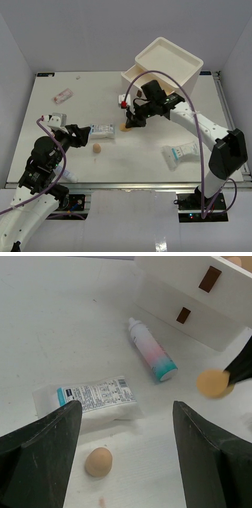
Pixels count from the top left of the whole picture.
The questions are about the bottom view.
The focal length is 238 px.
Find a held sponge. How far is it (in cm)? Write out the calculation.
Position in the image: (213, 383)
Edges: (196, 383), (227, 383)
Apparent size = 227 - 196 = 31 px
True size ≈ 3.7 cm
Distance = focal length · true size / apparent size = 238 · 3.7 / 31 = 28.4 cm
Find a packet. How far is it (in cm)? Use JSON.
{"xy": [91, 398], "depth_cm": 37.3}
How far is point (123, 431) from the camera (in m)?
0.409
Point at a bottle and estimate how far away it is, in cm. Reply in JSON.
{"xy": [151, 350], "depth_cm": 47.5}
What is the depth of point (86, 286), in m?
0.578
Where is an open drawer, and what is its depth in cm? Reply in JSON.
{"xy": [181, 265], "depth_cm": 38.2}
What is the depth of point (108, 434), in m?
0.399
